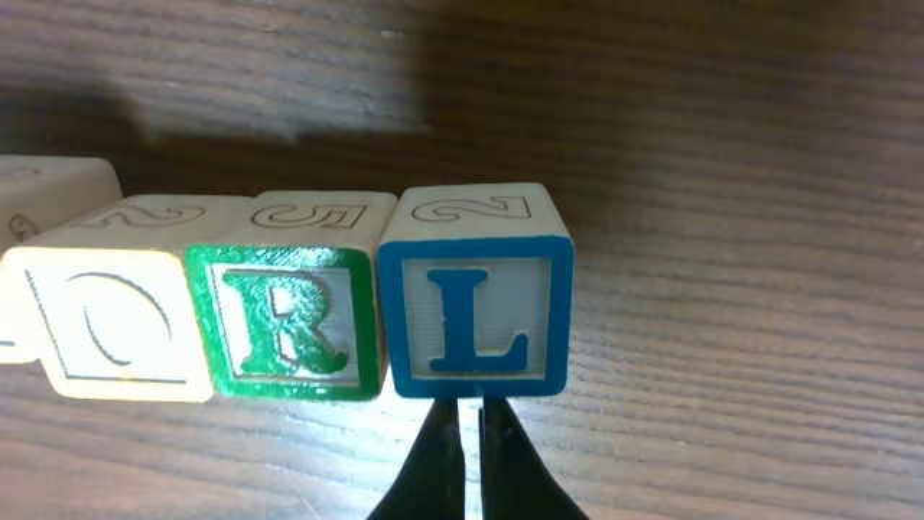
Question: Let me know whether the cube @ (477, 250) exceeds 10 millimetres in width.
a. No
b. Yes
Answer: b

